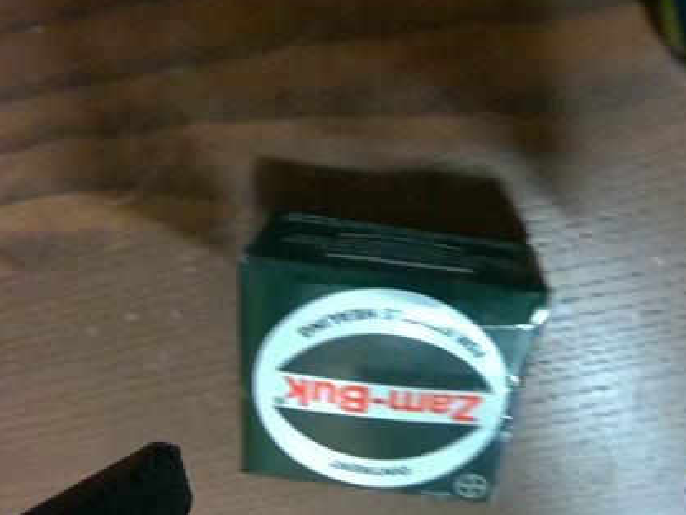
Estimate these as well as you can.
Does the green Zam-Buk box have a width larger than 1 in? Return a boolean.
true
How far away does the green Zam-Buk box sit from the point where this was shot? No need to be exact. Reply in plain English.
The picture puts the green Zam-Buk box at a depth of 4 in.
